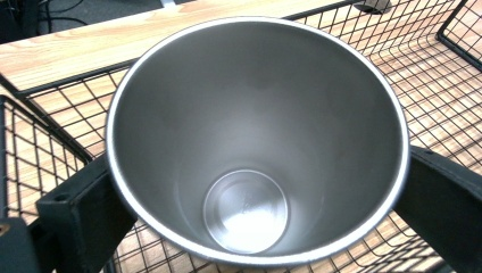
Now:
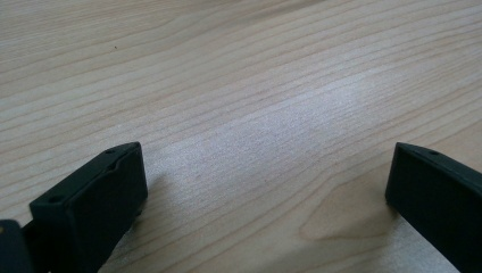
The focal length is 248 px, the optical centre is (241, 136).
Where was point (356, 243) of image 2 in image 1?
out of view
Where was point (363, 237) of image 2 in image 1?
out of view
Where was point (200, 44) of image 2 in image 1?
out of view
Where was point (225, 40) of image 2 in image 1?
out of view
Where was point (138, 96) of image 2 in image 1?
out of view
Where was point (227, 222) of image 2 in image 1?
out of view
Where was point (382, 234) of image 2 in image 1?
out of view
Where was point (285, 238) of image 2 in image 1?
out of view
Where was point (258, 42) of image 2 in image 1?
out of view
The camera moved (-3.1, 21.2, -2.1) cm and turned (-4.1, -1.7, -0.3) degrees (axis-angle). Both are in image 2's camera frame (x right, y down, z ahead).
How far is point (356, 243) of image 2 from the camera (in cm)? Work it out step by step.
Match in image 1: out of view, so can't triangulate
Depth by eye: about 8.9 cm
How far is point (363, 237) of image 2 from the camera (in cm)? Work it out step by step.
Match in image 1: out of view, so can't triangulate
Depth by eye: about 9.0 cm
